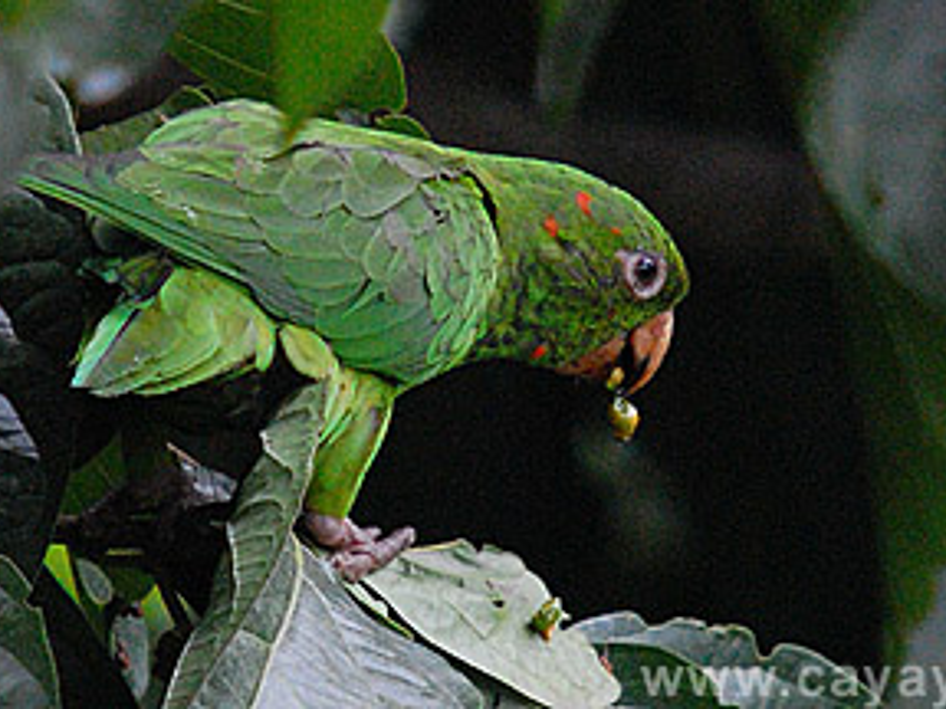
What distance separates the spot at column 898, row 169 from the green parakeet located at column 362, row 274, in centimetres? It comes to 31.5 cm.
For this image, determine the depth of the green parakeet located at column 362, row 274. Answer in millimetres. Maybe 725 mm.
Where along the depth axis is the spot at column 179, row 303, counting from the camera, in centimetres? Close to 68.5 cm.
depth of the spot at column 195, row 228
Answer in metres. It's about 0.691 m away.
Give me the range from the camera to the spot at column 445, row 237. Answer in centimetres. 75.9 cm from the camera.
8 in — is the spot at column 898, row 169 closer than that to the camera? No
